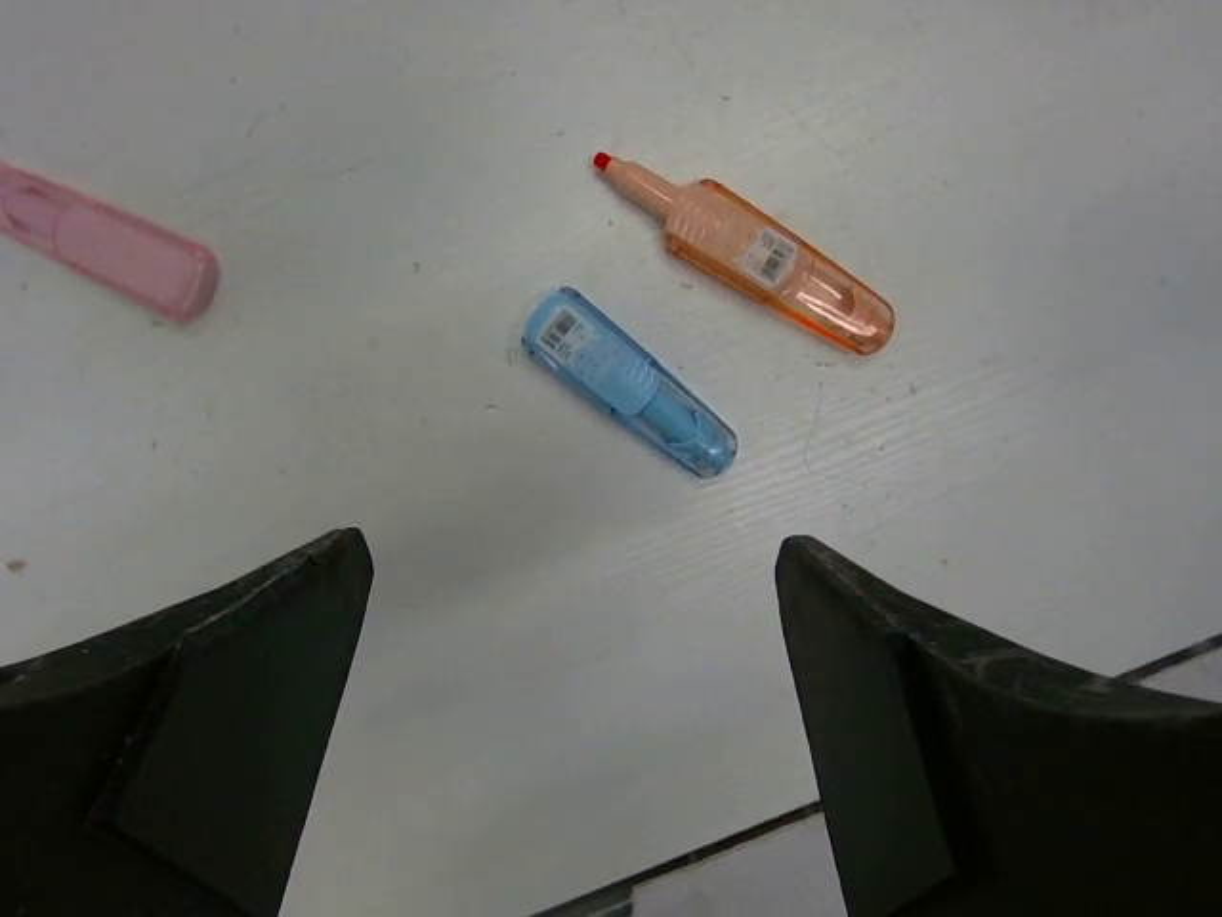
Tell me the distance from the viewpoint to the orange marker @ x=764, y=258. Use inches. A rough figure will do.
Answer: It's about 10 in away.
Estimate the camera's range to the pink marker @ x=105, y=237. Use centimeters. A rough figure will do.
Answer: The depth is 25 cm.
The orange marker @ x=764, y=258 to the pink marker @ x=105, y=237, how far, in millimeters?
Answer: It comes to 221 mm.
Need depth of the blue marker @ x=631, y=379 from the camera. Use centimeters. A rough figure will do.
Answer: Maybe 25 cm.
